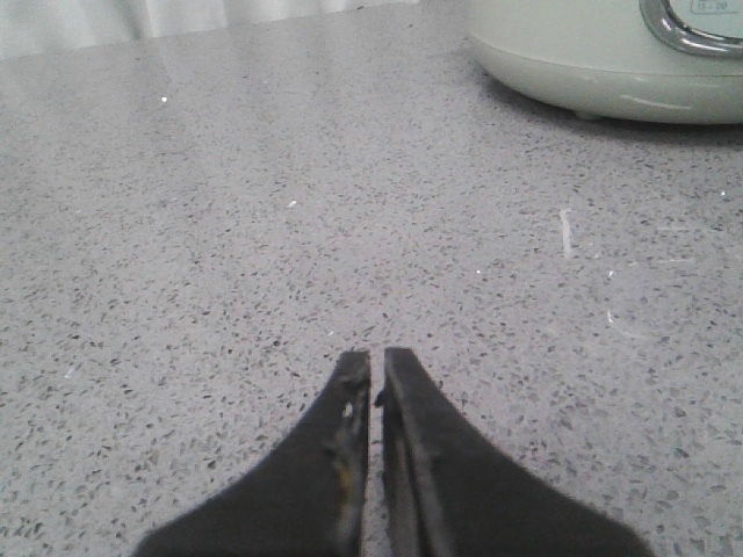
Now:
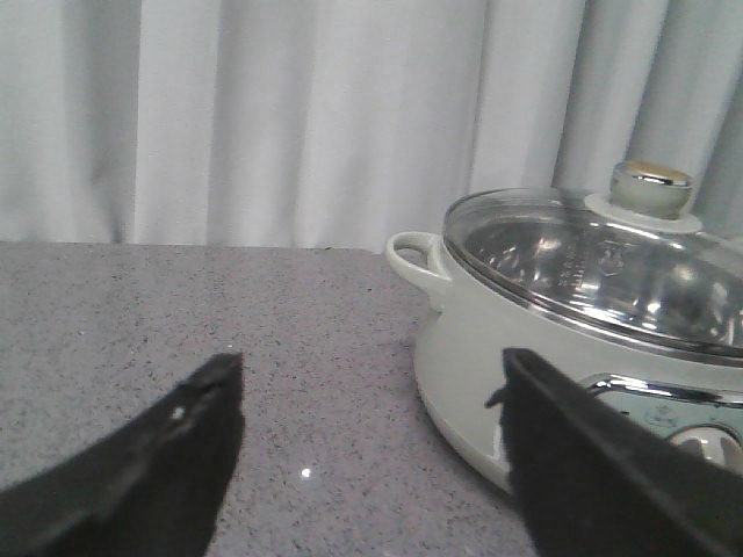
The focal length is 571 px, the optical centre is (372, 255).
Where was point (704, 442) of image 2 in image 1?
out of view
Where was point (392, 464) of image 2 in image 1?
[457, 127]
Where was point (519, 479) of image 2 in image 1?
on the gripper
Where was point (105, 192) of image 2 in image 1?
out of view
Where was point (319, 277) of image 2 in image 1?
[354, 27]
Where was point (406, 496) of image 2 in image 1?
[477, 142]
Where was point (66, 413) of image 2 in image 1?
[104, 144]
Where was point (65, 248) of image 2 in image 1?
[86, 52]
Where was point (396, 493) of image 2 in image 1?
[465, 143]
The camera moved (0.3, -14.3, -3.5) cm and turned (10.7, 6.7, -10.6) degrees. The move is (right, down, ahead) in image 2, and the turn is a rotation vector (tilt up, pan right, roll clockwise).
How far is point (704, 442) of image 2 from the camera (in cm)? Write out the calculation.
Same point in image 1: out of view, so can't triangulate
Depth ≈ 27.4 cm
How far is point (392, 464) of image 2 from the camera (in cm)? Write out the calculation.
Same point in image 1: (457, 127)
Lens distortion: small
Corrected for the turn = (457, 127) rotated by (-10.7, -6.7, 10.6) degrees = (400, 247)
Parallax in y = 247 - 464 = -217 px
Pixels from centre = 247 - 255 = -8 px
Depth = (focal length × move down - pixels from centre × move ahead) / parallax = (571 × (-14.3) - (-8) × (-3.5)) / (-217) = (-8165.3 - 28) / (-217) = -8193.3 / (-217) = 37.8 cm
